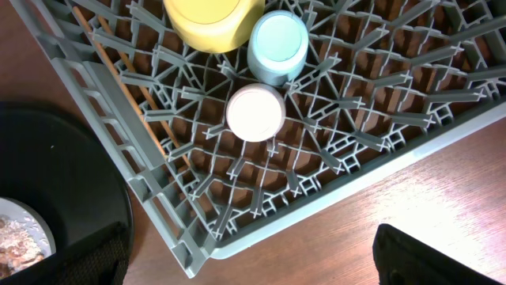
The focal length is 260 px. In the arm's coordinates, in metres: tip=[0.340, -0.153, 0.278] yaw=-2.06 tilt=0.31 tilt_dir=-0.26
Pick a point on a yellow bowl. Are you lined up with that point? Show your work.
Yellow bowl: at (213, 24)
Going straight down, the gripper lands at: (265, 143)
Offset right in the image ≈ -0.054 m
Offset up in the image ≈ 0.136 m
Image right, in the arm's axes = (cos(yaw), sin(yaw)) = (cos(-2.06), sin(-2.06)) = (-0.470, -0.883)
Image up, in the arm's axes = (-sin(yaw), cos(yaw)) = (0.883, -0.470)
Move = offset right × image right + offset up × image up = -0.054 × (-0.470, -0.883) + 0.136 × (0.883, -0.470) = (0.145, -0.016) m
New position = tip + move = (0.340, -0.153) + (0.145, -0.016) = (0.485, -0.169) m
Length of the move = √(0.145² + (-0.016)²) = 0.146 m
Lined up (within 0.02 m)? 0.146 ≥ 0.02, so no
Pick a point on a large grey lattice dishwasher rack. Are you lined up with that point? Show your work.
Large grey lattice dishwasher rack: at (359, 131)
Going straight down, the gripper lands at: (265, 143)
Offset right in the image ≈ 0.129 m
Offset up in the image ≈ 0.018 m
Image right, in the arm's axes = (cos(yaw), sin(yaw)) = (cos(-2.06), sin(-2.06)) = (-0.470, -0.883)
Image up, in the arm's axes = (-sin(yaw), cos(yaw)) = (0.883, -0.470)
Move = offset right × image right + offset up × image up = 0.129 × (-0.470, -0.883) + 0.018 × (0.883, -0.470) = (-0.045, -0.122) m
New position = tip + move = (0.340, -0.153) + (-0.045, -0.122) = (0.295, -0.275) m
Length of the move = √((-0.045)² + (-0.122)²) = 0.130 m
Lined up (within 0.02 m)? 0.130 ≥ 0.02, so no
